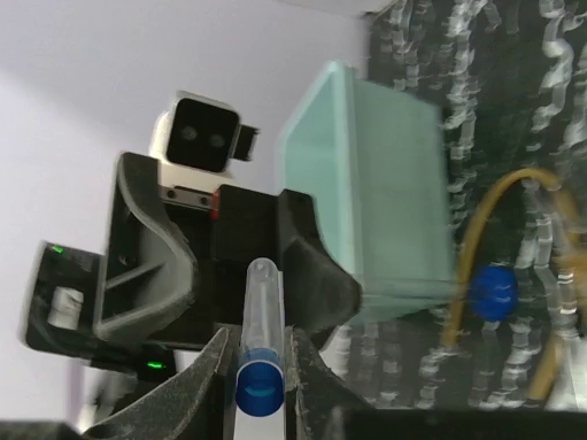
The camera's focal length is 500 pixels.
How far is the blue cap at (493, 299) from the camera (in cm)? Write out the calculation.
Actual size ≈ 5.5 cm
Opposite edges: (493, 265), (493, 321)
Apparent size = 321 − 265 = 56 px
Distance from the camera = focal length × actual size / apparent size = 500 × 5.5 / 56 = 49.1 cm
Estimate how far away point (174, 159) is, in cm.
30.9
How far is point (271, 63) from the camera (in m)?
0.807
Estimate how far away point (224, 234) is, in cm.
28.4
